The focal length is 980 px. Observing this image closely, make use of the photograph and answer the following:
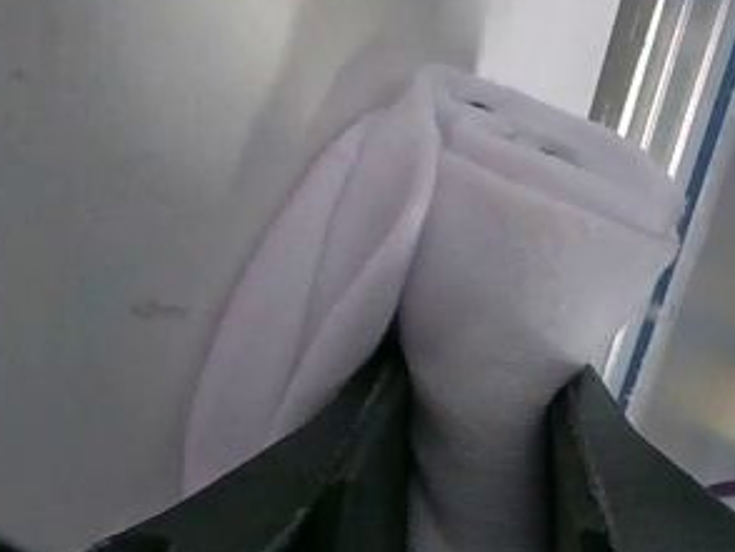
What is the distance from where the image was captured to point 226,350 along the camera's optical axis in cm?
13.5

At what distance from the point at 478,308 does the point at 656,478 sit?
40 mm

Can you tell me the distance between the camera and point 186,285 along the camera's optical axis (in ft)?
0.418

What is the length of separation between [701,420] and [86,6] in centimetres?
42.1

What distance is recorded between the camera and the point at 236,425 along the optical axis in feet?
0.452

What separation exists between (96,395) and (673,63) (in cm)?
16.6

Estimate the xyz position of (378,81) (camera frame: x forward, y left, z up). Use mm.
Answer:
(141, -2, 28)

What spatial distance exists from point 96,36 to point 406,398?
5.9 centimetres

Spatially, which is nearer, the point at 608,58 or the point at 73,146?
the point at 73,146

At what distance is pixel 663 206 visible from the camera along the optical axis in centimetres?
13.8

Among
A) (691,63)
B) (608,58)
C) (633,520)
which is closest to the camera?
(633,520)

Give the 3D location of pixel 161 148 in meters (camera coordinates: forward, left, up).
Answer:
(0.114, 0.023, 0.014)

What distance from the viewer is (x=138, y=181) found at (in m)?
0.113

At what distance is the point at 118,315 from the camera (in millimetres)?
120

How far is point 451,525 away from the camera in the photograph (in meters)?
0.133

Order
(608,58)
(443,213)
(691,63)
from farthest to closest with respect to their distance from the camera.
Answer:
1. (691,63)
2. (608,58)
3. (443,213)

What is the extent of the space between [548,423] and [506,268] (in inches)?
0.87

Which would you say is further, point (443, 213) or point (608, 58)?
point (608, 58)

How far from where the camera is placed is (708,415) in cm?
47.7

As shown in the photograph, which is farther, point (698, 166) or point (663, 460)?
point (698, 166)

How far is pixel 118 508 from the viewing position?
136mm

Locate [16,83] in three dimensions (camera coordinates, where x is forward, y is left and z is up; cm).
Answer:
(9.6, 3.2, 1.8)
